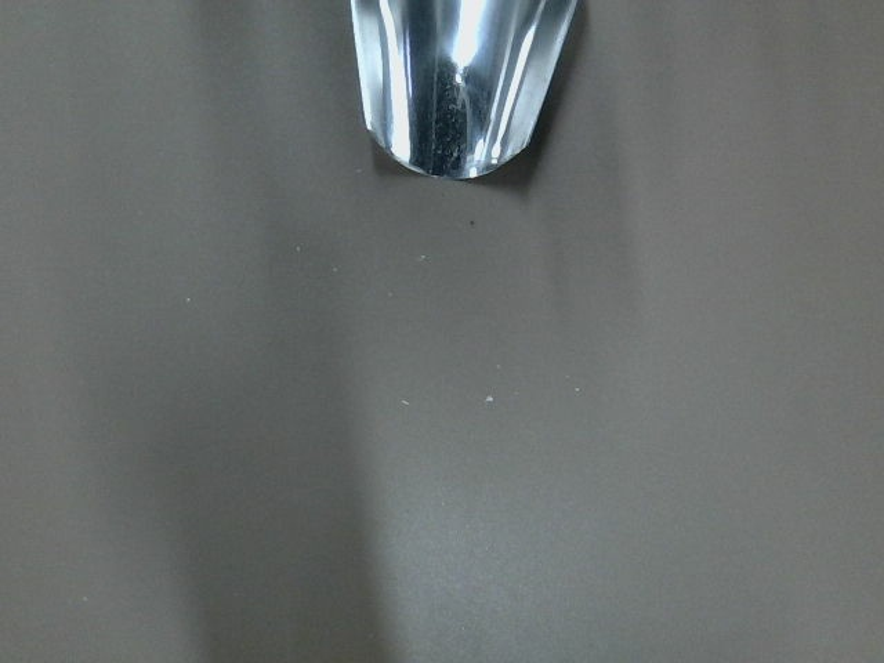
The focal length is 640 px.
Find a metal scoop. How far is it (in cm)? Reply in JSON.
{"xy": [456, 72], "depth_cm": 25.8}
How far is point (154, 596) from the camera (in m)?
0.292
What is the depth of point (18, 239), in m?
0.284
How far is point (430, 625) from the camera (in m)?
0.293
